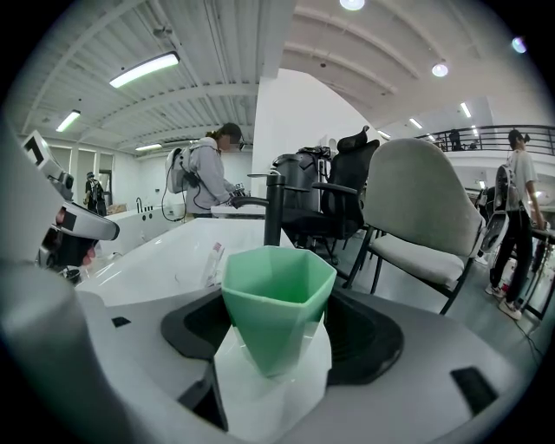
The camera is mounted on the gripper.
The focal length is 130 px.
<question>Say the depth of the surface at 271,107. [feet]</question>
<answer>Depth: 4.8 feet.</answer>
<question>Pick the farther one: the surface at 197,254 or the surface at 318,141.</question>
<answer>The surface at 318,141 is further away.</answer>
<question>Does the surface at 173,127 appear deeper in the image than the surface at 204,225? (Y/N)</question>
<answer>Y</answer>
